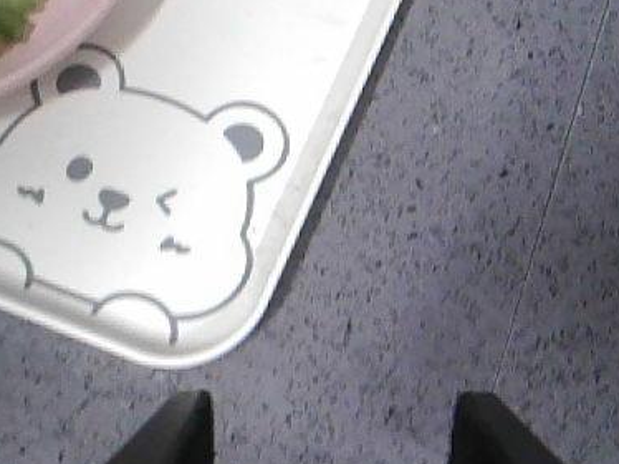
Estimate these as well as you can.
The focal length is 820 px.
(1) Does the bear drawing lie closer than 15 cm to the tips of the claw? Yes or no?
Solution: No
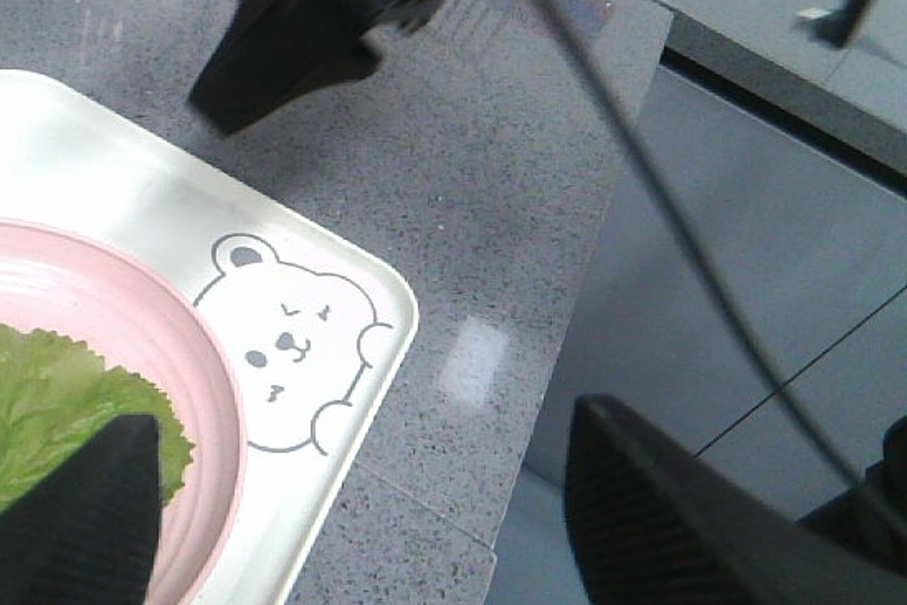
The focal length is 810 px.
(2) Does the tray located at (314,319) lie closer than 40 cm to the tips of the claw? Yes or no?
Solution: Yes
